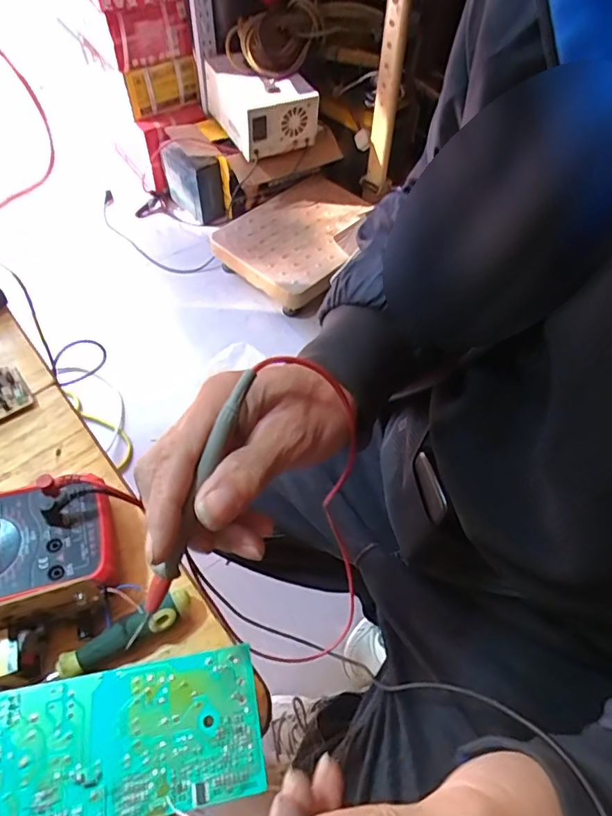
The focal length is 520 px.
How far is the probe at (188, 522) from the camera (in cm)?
25.1
